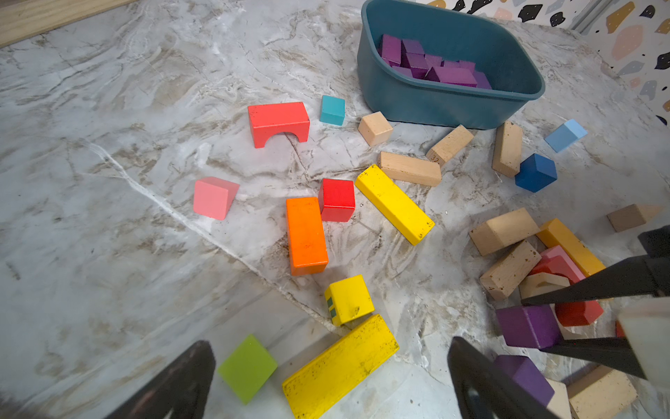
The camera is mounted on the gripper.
(1) If the end effector wanted to touch the green block near (x=247, y=368), how should it shift along each of its own axes in m? A rough figure will do.
Solution: left 0.06 meters, then down 0.07 meters, then forward 0.04 meters
(2) On which side, left or right, of the fingers is the yellow wooden bar near (x=555, y=234)?
Solution: right
(3) Would moving the gripper 0.4 meters in its pointing direction leave it still before the yellow wooden bar near (x=555, y=234)?
Solution: no
(4) How far left or right should I steer the arm to line up with the orange block near (x=308, y=254) in m? A rough figure will do.
Solution: left 0.02 meters
